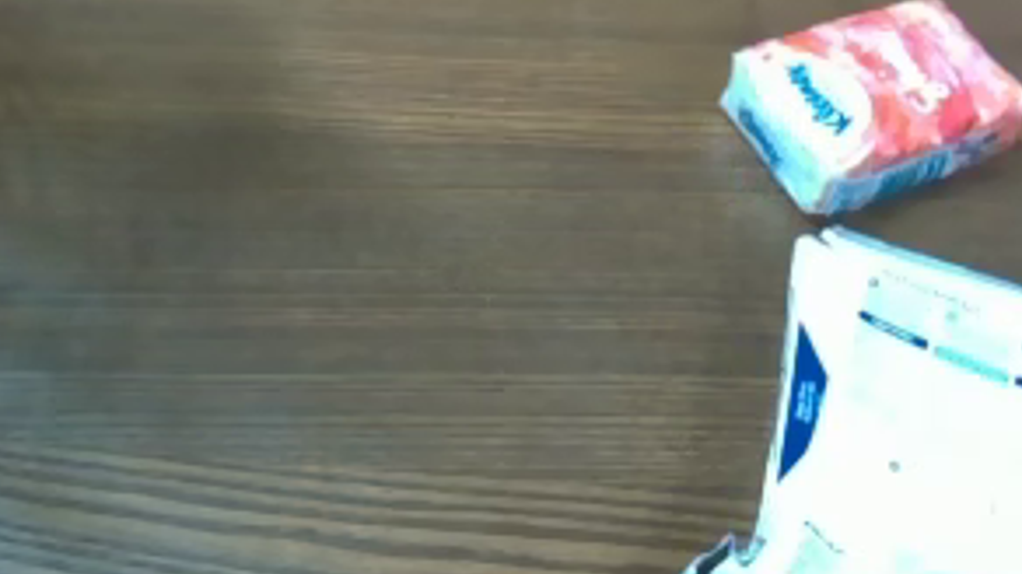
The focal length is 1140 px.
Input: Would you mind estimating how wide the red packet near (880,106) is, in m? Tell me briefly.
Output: For the red packet near (880,106), the width is 0.072 m.
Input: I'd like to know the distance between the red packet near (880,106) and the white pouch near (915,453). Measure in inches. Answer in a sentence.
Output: Measured in 3D, the distance from the red packet near (880,106) to the white pouch near (915,453) is 4.2 in.
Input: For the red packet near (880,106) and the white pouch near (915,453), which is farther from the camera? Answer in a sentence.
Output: Of the red packet near (880,106) and the white pouch near (915,453), the more distant from the viewpoint is the red packet.
